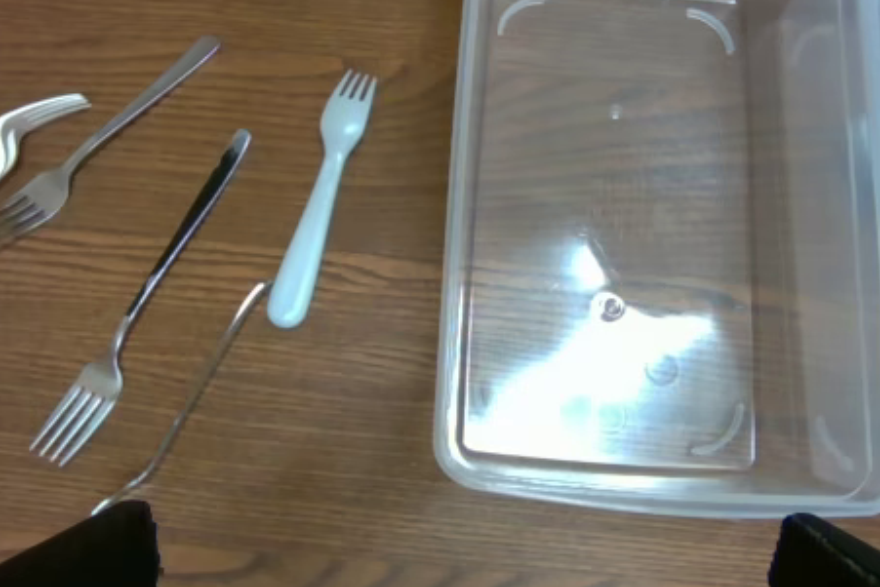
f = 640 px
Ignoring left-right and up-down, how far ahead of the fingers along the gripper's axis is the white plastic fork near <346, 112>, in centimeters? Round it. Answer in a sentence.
Moving straight along its axis, the tool tip reaches the level of the white plastic fork near <346, 112> after 31 cm.
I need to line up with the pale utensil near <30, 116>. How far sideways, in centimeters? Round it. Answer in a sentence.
With respect to the gripper tips, the lateral displacement of the pale utensil near <30, 116> is 25 cm left.
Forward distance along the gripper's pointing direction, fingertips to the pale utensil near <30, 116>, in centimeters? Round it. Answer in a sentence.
Projected onto the approach axis, the distance from the fingertips to the pale utensil near <30, 116> comes to 30 cm.
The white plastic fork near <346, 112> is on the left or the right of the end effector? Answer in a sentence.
The white plastic fork near <346, 112> is positioned to the gripper's left.
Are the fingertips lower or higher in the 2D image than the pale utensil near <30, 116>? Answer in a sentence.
The fingertips are lower in the 2D image.
